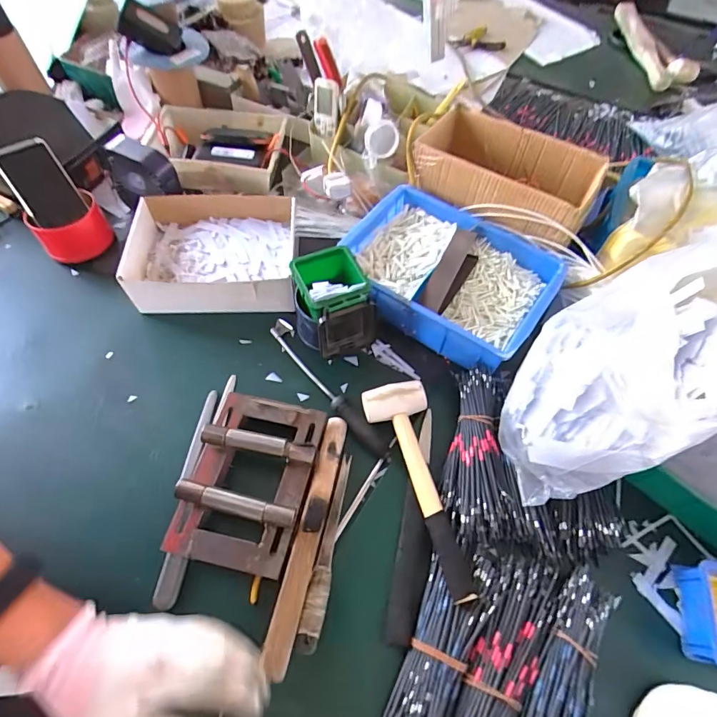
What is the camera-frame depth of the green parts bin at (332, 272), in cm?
55.7
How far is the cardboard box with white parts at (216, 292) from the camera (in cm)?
66.1
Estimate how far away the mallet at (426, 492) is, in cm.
51.6
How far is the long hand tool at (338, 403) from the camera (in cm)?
59.2
